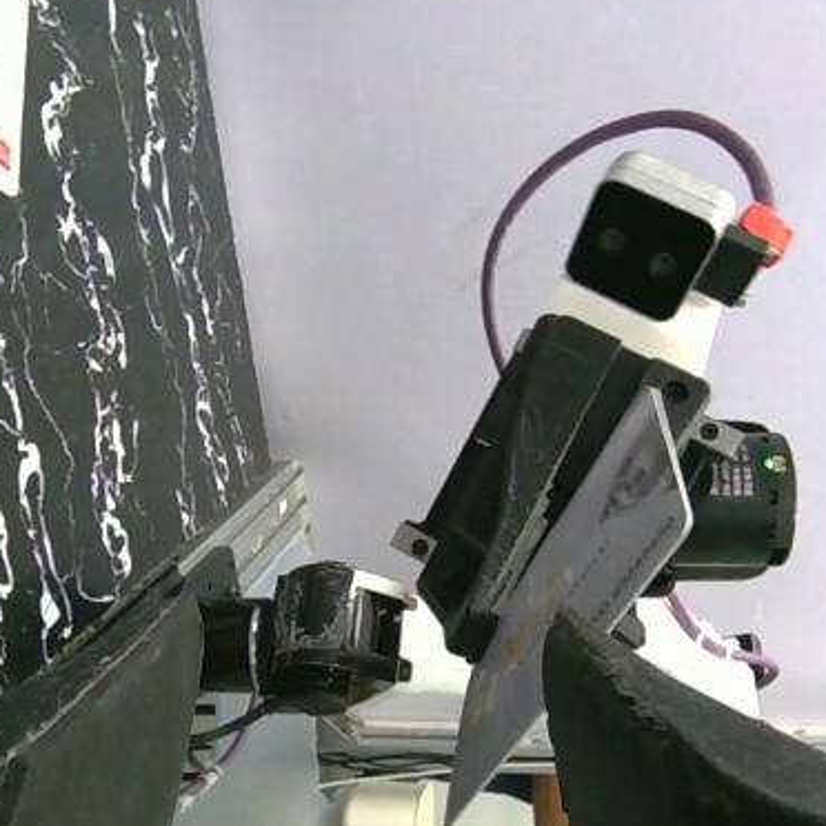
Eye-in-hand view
### Does reaching the thin credit card at column 638, row 534 mean moving the hand left or right?
Right.

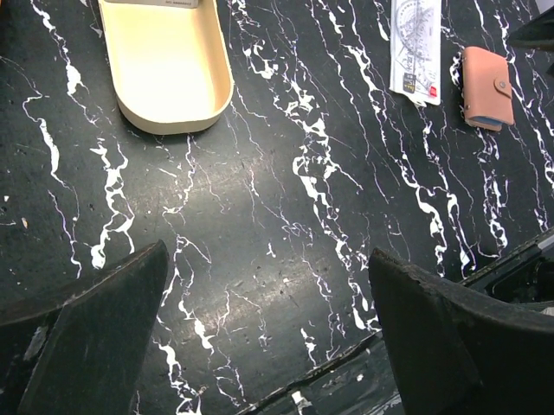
### Does reaching the tan tray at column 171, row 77 mean moving the hand left or right?
Left.

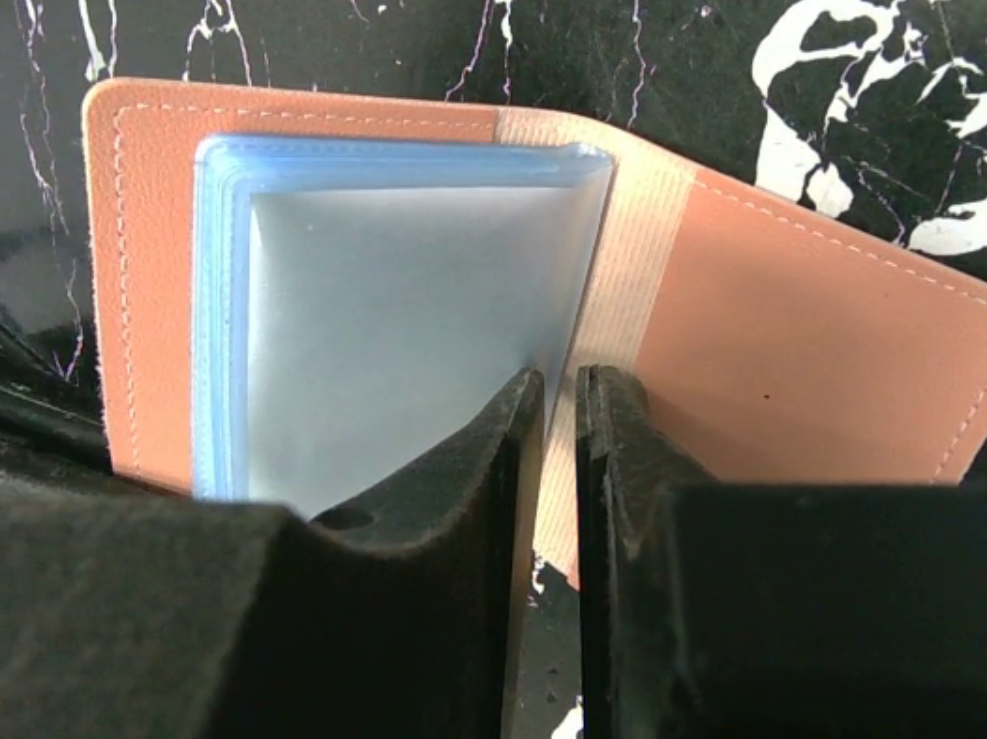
### Does reaching the wallet at column 800, row 349 mean moving the hand left or right?
Right.

